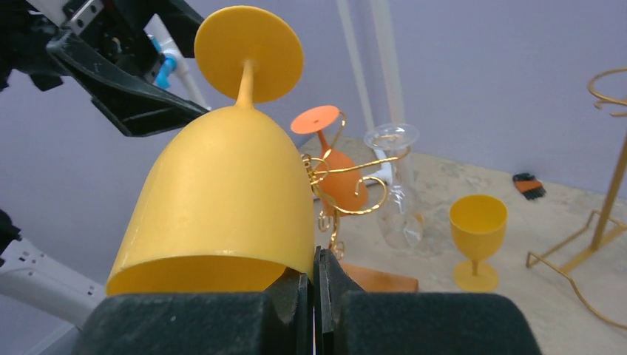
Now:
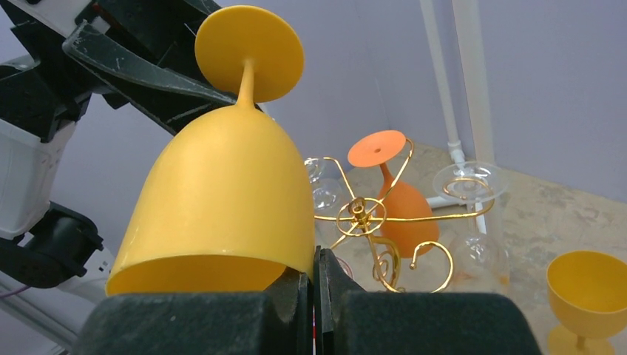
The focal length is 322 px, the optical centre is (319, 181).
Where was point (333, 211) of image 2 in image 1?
hidden
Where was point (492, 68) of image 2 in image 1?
[398, 65]
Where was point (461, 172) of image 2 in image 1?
[385, 131]
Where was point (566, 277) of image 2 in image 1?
[462, 217]
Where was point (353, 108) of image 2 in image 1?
[280, 103]
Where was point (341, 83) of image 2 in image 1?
hidden
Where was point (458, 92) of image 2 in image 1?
[372, 87]
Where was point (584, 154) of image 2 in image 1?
[469, 134]
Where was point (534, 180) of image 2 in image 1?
[435, 158]
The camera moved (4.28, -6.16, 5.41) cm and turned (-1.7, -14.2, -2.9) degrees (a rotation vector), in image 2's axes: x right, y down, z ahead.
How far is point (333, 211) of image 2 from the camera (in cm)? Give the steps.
Match in image 1: hidden, so can't triangulate
Estimated depth ≈ 42.2 cm
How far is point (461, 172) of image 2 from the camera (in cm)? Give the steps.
Match in image 1: (385, 131)
Lens distortion: small
Without the rotation = (385, 131) rotated by (1.7, 14.2, 2.9) degrees = (478, 122)
Shift in y = 122 - 172 = -50 px
Pixels from centre = 122 - 181 = -59 px
Depth = (focal length · move down - pixels from centre · move ahead) / shift = (322 · (-6.16) - (-59) · 5.41) / (-50) = (-1983.52 - (-319.19)) / (-50) = -1664.33 / (-50) = 33.3 cm
